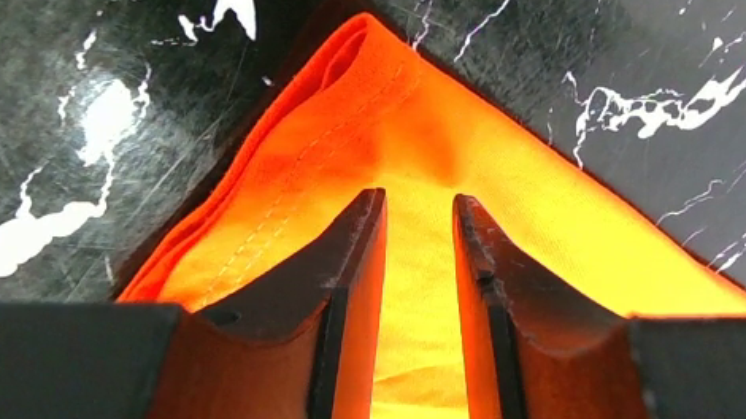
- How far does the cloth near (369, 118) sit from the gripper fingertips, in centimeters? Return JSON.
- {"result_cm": 2.4}
